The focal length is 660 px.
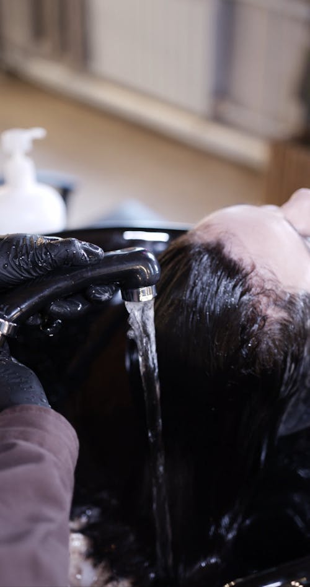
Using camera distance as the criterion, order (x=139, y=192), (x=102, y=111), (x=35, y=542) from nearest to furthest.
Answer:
(x=35, y=542) → (x=139, y=192) → (x=102, y=111)

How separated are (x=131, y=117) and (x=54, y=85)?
0.81m

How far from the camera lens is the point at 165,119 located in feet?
11.1

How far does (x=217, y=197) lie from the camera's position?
2713 millimetres

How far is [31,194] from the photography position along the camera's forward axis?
1079 millimetres

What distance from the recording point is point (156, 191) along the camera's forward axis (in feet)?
9.35

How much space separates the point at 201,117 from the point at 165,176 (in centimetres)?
48

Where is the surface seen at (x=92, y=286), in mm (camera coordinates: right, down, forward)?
(-56, -6, 589)

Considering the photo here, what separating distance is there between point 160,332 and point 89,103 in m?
3.44

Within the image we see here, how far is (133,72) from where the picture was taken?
11.6ft

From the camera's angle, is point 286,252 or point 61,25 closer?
point 286,252

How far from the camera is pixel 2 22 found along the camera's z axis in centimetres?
451

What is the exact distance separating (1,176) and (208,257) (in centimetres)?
113

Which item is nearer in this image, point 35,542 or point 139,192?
point 35,542

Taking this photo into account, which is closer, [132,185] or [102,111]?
[132,185]

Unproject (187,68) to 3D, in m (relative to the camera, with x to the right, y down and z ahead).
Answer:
(0.16, -1.08, 3.14)

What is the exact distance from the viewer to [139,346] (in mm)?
697

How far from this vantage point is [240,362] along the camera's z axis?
0.71 metres

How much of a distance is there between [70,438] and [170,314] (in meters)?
0.24

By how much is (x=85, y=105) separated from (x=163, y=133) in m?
0.75

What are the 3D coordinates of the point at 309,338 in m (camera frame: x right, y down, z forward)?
(0.17, 0.05, 0.71)

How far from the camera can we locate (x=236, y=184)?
283 centimetres

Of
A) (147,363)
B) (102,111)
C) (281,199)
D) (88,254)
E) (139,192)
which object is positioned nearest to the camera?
(88,254)
